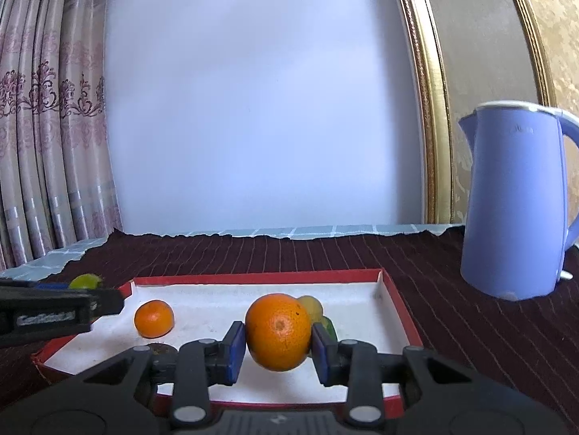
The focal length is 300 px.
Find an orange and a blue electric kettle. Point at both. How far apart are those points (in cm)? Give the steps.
Orange: at (278, 331), depth ≈ 12.9 cm
Blue electric kettle: at (525, 201), depth ≈ 24.5 cm
Offset in the image plane ≈ 29.1 cm
Depth offset = 24.5 - 12.9 = 11.6 cm
Distance = √(offset in the image plane² + depth offset²) = √(29.1² + 11.6²) = 31.3 cm
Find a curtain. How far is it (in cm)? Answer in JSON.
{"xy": [35, 153], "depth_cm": 77.4}
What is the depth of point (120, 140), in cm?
109.2
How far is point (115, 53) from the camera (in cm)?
97.1
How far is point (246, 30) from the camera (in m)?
0.788
